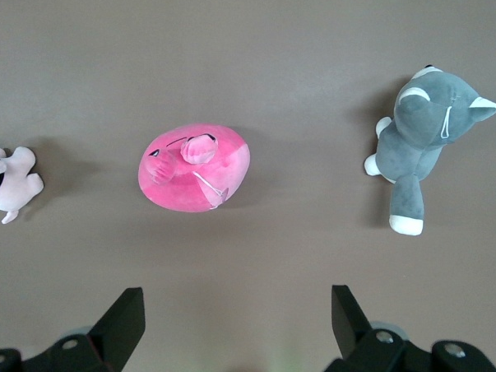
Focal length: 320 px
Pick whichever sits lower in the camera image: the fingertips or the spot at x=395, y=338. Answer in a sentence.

In the camera image, the spot at x=395, y=338 appears lower than the fingertips.

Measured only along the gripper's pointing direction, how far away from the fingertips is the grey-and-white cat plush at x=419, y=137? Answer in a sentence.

Moving straight along its axis, the tool tip reaches the level of the grey-and-white cat plush at x=419, y=137 after 32.8 centimeters.

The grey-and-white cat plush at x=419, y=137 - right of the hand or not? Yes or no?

yes

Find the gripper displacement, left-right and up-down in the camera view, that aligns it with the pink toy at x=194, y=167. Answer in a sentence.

The sideways and vertical offset from the gripper's axis to the pink toy at x=194, y=167 is 8.1 centimeters left and 3.6 centimeters up.

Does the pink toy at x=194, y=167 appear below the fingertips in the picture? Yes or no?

No.

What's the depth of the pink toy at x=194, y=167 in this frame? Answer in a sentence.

Judging by eye, the pink toy at x=194, y=167 is 46.7 centimeters from the camera.

